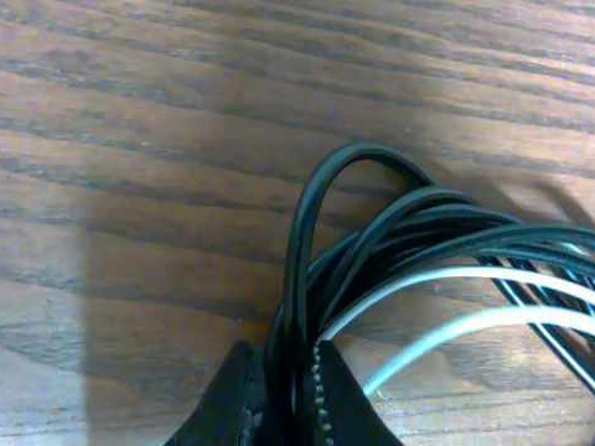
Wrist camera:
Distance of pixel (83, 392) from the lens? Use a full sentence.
From where the picture was taken, pixel (83, 392) is about 92 mm away.
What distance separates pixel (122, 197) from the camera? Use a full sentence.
Pixel (122, 197) is at a depth of 93 mm.
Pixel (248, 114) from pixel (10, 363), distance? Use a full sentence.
The 3D distance between pixel (248, 114) and pixel (10, 363) comes to 80 mm.
